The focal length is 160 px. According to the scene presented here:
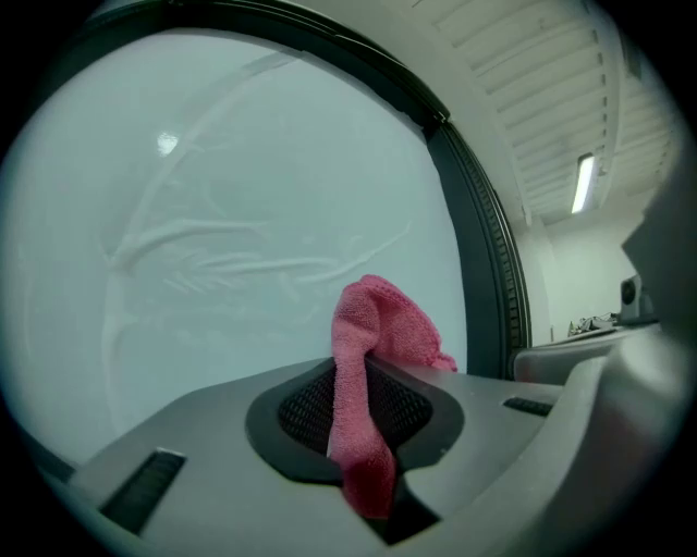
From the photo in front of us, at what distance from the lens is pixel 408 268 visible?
179mm

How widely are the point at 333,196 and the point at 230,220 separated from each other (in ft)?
0.292

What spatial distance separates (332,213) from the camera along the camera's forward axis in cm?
13.6

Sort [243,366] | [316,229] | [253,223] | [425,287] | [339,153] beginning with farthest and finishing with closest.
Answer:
[425,287] → [339,153] → [316,229] → [253,223] → [243,366]

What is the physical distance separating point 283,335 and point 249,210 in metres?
0.086

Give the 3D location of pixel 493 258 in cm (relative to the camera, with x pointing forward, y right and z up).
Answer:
(22.5, 24.1, 3.0)

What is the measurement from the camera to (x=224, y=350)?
7.4 centimetres

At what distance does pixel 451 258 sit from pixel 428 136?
0.410 m

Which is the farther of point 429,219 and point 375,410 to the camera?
point 429,219

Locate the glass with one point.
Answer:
[241,196]

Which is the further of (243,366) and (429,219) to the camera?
(429,219)

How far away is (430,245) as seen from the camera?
0.223 metres

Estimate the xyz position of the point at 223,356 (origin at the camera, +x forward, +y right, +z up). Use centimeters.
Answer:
(7.3, -7.0, -4.5)

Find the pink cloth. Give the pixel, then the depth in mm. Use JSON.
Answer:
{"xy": [351, 390], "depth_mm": 97}

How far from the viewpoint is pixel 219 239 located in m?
0.084

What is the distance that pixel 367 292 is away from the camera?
0.376ft

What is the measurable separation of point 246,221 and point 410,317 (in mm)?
130

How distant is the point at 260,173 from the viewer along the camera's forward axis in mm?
106

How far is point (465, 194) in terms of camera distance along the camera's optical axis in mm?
279
